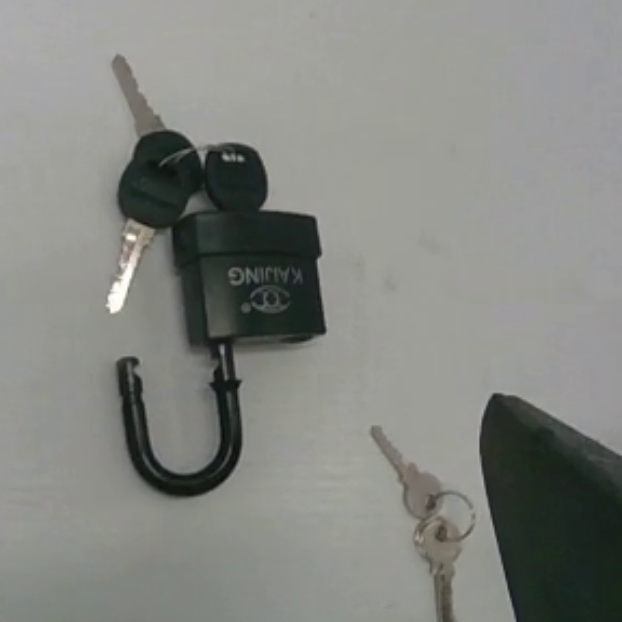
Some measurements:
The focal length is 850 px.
Moving the center of a region of interest from the key at <424, 489> over to the black padlock, is the horizontal move to the right or left?
Left
Suppose the black padlock was accidentally set down in the key at <424, 489>'s spot. To return it, should it go left or right in this view?
Left
Counting pixel rows from the top of the image, which of the black padlock or the key at <424, 489> has the lower row index?
The black padlock
If the photo were flipped upside down, which of the key at <424, 489> or the black padlock would end up nearer the top edge?
The key
